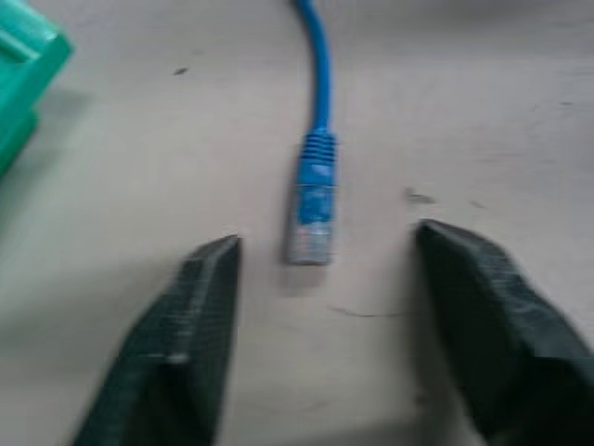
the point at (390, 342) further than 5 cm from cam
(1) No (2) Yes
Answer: (2) Yes
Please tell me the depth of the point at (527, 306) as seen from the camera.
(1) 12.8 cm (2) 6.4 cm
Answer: (2) 6.4 cm
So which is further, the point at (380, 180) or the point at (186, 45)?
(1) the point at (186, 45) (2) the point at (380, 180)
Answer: (1) the point at (186, 45)
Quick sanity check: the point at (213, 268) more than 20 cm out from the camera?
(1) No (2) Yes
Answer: (1) No
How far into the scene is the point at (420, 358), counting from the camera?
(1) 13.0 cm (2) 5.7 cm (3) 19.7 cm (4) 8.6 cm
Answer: (4) 8.6 cm
